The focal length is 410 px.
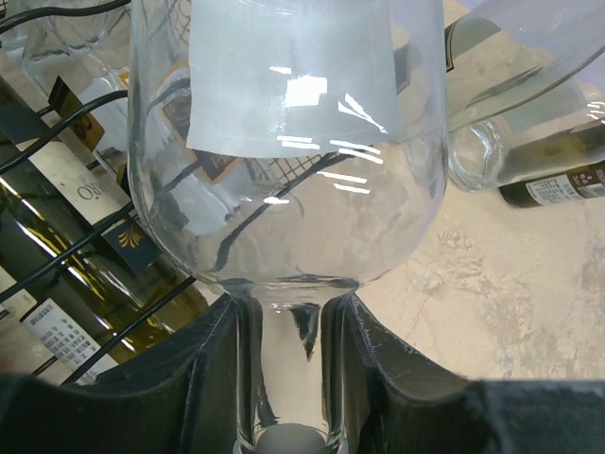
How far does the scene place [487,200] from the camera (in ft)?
1.535

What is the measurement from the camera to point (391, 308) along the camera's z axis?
0.382 m

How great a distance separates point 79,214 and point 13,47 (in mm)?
113

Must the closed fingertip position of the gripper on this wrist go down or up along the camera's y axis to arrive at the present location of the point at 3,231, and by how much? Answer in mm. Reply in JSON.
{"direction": "up", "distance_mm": 23}

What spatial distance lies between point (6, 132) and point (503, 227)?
0.474 m

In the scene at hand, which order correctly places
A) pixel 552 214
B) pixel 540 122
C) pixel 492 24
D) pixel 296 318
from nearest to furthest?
pixel 296 318 < pixel 492 24 < pixel 540 122 < pixel 552 214

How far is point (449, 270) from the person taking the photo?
42.5 cm

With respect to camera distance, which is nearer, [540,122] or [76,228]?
[76,228]

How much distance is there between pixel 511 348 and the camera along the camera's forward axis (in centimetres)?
45.8

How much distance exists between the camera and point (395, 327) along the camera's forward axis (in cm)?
38.2

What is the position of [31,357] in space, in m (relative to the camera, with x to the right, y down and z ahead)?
(-0.163, 0.078, 0.249)

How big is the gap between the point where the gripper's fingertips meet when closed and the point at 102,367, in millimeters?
112

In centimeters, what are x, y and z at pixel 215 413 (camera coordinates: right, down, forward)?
(-2.0, 4.2, 9.2)

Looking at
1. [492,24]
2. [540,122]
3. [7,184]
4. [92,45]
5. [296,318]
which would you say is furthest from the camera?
[540,122]

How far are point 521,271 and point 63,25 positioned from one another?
0.501m

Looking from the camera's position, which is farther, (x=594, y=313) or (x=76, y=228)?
(x=594, y=313)

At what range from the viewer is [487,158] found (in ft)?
1.305

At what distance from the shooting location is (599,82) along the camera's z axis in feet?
1.024

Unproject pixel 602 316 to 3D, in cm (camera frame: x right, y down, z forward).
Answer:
(42.9, 12.8, 56.2)

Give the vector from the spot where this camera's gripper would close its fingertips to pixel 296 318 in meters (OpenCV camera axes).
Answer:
(0.001, 0.001, -0.029)

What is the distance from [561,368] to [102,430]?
1.946 ft

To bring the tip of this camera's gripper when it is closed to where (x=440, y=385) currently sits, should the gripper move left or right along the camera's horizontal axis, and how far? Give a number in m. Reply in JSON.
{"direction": "right", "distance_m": 0.025}

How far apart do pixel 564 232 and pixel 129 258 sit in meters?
0.554

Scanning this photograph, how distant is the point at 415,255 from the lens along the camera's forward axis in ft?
1.328

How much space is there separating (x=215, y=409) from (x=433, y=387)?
0.051 meters

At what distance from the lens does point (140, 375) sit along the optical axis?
7.3 cm
